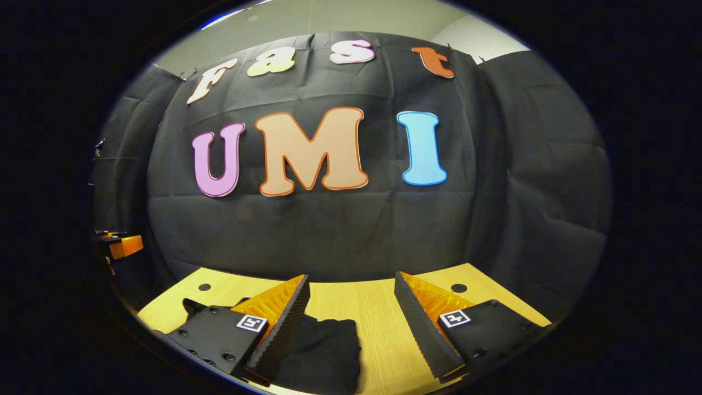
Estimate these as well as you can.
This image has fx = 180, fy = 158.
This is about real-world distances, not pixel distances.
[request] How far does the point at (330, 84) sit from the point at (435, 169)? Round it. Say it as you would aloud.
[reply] Fifty-one centimetres
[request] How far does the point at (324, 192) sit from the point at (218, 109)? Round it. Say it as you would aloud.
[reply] Sixty-four centimetres
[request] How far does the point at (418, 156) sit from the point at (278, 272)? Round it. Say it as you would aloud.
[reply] Sixty-seven centimetres
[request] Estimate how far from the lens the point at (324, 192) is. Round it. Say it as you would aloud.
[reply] Fifty-six centimetres
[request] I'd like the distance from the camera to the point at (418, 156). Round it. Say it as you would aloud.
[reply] Fifty-four centimetres
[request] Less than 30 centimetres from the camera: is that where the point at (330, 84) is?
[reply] No
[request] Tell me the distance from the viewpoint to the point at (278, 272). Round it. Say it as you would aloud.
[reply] Sixty centimetres
